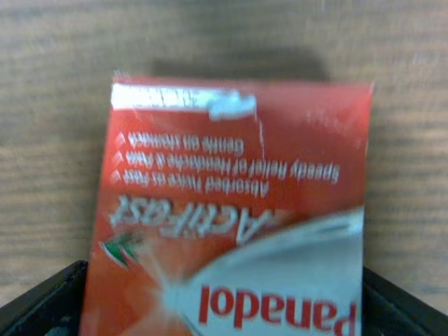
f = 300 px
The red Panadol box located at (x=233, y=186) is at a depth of 7.5 cm.
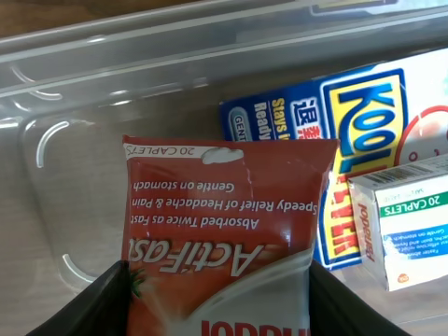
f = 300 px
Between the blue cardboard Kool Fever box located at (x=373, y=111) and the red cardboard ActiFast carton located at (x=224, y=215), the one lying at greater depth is the blue cardboard Kool Fever box.
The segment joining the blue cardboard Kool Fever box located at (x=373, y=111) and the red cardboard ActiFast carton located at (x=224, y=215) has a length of 10.2 cm.
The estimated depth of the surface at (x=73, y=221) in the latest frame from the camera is 17.4 cm.
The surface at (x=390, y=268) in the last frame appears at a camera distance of 13.7 cm.
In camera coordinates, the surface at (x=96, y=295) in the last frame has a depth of 6.9 cm.
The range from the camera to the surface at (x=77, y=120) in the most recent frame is 16.5 cm.
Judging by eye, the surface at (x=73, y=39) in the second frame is 15.9 cm from the camera.
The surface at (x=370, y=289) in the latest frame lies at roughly 19.9 cm from the camera.
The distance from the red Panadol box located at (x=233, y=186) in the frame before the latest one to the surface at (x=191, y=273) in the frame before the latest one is 2.3 cm.
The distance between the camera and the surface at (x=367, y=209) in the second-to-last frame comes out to 10.8 cm.
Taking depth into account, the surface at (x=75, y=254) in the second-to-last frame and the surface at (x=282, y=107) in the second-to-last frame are 9.5 cm apart.
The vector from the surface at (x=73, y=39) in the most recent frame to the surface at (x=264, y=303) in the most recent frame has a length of 16.1 cm.
